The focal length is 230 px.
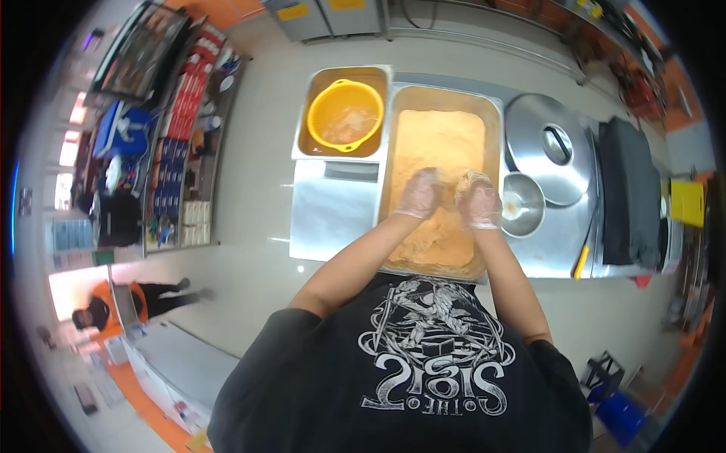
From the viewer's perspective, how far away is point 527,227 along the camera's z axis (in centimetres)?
60.3

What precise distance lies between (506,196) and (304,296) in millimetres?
669

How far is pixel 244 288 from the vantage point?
1891 mm

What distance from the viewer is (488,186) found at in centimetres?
42.1

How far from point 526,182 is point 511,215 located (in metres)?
0.128

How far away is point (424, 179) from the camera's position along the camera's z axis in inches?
18.19

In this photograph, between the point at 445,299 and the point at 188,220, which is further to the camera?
the point at 188,220

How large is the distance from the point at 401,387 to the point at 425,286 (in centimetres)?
26.2

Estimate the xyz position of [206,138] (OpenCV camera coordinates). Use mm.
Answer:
(-1487, -844, 1625)

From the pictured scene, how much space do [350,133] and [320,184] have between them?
19.4 centimetres

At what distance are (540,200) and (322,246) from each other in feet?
2.408

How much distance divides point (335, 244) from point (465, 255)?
0.415m

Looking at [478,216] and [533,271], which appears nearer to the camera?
[478,216]

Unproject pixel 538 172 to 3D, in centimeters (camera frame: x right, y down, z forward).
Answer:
(56.6, -19.3, 60.0)

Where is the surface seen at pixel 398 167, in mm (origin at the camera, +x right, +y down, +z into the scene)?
(92, -189, 683)

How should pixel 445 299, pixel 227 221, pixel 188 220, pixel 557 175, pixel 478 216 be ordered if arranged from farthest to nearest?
pixel 227 221, pixel 188 220, pixel 557 175, pixel 478 216, pixel 445 299

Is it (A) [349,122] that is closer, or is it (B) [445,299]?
(B) [445,299]

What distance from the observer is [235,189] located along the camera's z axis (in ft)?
5.820

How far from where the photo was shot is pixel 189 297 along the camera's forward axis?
6.281ft

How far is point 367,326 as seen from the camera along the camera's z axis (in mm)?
288

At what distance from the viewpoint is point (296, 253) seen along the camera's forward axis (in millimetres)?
770

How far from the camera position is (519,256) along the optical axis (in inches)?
26.19

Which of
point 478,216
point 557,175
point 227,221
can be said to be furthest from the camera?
point 227,221
